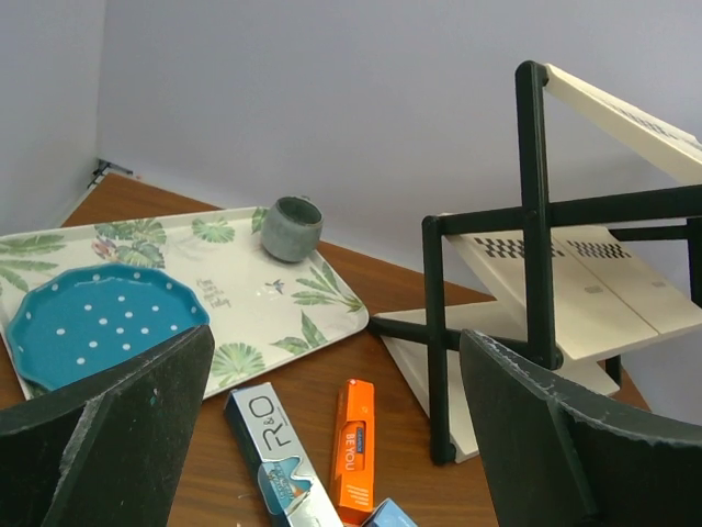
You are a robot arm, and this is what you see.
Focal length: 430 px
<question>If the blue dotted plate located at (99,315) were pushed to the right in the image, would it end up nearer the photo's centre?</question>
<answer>yes</answer>
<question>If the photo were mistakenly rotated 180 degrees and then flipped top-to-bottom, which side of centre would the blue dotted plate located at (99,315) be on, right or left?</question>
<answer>right</answer>
